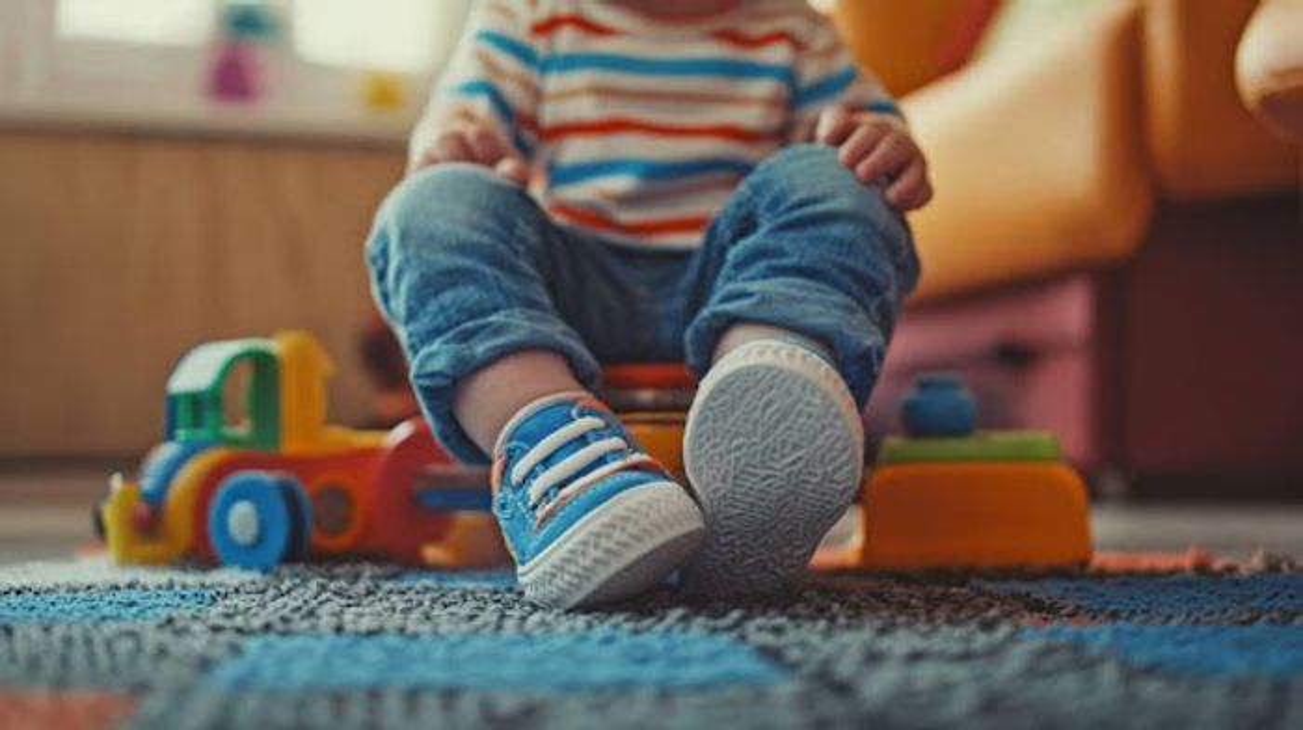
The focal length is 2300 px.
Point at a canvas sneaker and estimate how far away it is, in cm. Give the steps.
Location: (769, 464)
Endpoints: (743, 591), (792, 341)
Apparent span = √((792 - 743)² + (591 - 341)²) = 255 px
True span ≈ 12.1 cm
Distance from the camera = focal length · true span / apparent span = 2300 · 12.1 / 255 = 109.1 cm
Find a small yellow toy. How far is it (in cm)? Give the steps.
Location: (970, 494)
Endpoints: (873, 472), (1089, 520)
Apparent span = √((1089 - 873)² + (520 - 472)²) = 221 px
True span ≈ 13.4 cm
Distance from the camera = focal length · true span / apparent span = 2300 · 13.4 / 221 = 139.5 cm
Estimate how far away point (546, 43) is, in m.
1.407
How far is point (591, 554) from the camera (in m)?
1.059
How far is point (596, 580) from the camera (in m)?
1.061
